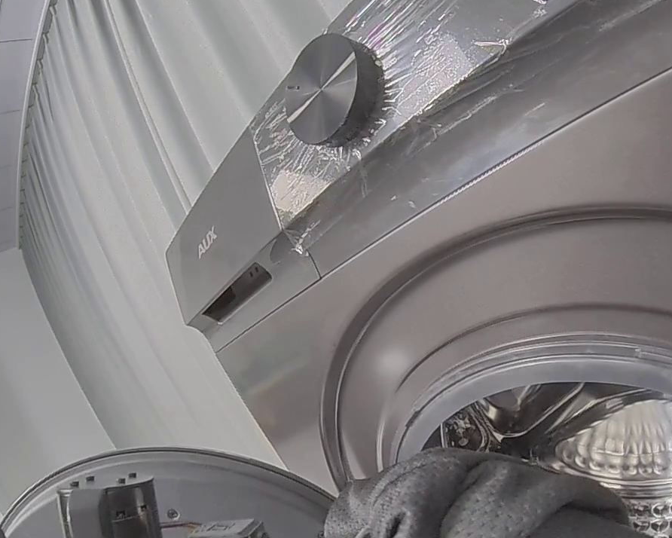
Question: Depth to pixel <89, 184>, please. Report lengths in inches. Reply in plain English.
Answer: It's roughly 68.9 inches from the lens.

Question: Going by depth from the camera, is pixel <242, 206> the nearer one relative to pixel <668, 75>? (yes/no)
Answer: No.

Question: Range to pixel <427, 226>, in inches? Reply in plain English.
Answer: Roughly 7.9 inches from the viewpoint.

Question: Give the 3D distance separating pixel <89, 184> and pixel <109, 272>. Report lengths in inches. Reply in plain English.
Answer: 17.0 inches

